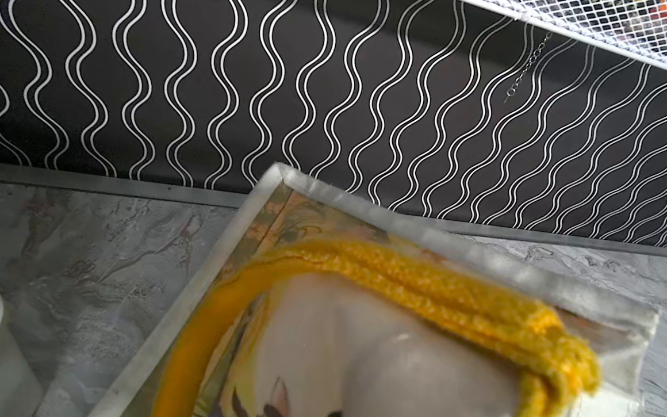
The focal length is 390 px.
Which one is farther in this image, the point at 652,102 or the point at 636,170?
the point at 636,170

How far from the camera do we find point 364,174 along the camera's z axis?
0.491 metres

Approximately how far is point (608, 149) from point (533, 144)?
0.113 meters

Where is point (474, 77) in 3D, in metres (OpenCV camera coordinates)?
(0.153, -0.132, 0.406)

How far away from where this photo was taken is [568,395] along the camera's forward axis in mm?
74

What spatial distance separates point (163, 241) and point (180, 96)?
13.8 centimetres

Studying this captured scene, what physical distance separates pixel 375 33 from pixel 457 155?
0.191 meters

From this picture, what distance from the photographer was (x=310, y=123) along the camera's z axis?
43.0cm

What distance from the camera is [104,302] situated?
35.7cm

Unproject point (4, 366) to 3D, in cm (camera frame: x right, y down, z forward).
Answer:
(-18.4, 8.4, 23.1)

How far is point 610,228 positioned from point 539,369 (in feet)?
2.307

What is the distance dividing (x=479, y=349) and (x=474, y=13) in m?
0.356

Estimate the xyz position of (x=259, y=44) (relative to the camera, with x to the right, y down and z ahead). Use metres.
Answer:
(-0.067, -0.142, 0.362)

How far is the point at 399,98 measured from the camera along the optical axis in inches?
16.34

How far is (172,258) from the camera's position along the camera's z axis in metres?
0.397

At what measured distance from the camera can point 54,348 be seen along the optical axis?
32.7cm

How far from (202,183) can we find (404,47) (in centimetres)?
27.5

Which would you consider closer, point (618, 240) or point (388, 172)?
point (388, 172)

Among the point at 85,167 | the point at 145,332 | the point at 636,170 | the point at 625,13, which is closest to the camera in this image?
the point at 625,13

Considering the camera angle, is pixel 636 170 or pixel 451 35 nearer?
pixel 451 35

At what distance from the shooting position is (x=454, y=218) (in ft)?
1.871

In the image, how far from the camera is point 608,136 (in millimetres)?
479

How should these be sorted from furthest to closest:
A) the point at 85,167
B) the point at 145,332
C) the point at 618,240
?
the point at 618,240 → the point at 85,167 → the point at 145,332
